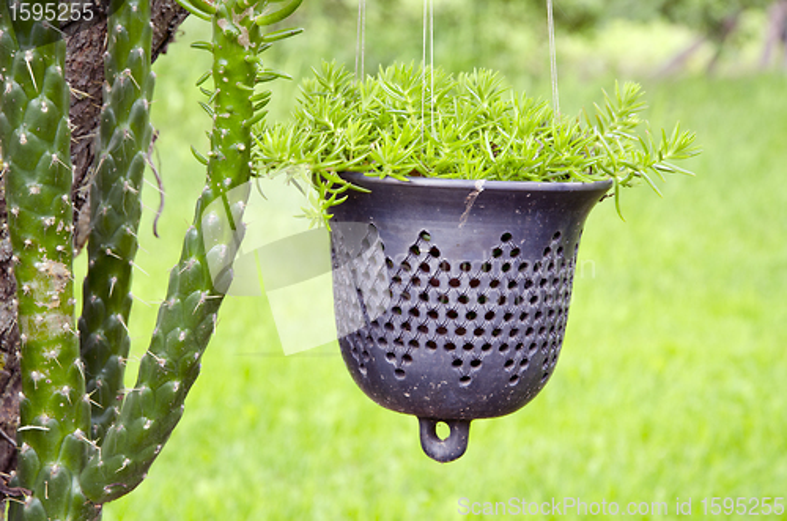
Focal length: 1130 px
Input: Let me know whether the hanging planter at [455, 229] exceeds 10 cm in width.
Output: yep
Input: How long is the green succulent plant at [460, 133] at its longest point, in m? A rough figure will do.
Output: 0.32 m
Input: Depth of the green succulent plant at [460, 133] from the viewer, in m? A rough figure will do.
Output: 0.83 m
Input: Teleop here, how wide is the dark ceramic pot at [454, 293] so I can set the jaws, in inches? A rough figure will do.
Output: 8 in
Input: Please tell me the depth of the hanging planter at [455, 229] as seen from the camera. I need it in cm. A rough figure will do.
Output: 83 cm
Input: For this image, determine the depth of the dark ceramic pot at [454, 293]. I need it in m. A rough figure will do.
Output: 0.84 m
